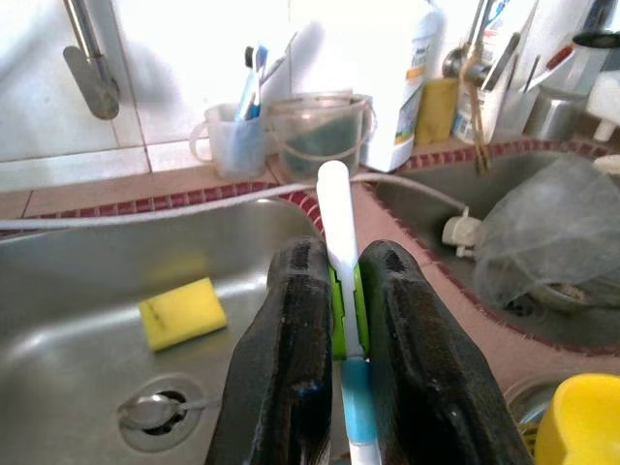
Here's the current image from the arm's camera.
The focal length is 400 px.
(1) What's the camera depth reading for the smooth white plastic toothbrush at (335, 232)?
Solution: About 92 millimetres
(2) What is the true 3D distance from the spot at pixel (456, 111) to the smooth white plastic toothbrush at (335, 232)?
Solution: About 597 millimetres
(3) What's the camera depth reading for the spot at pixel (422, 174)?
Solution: About 559 millimetres
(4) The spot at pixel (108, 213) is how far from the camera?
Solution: About 429 millimetres
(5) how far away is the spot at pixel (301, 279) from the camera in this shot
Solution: About 79 millimetres
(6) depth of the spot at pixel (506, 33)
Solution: About 512 millimetres
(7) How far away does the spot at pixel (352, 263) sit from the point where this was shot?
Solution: About 92 millimetres
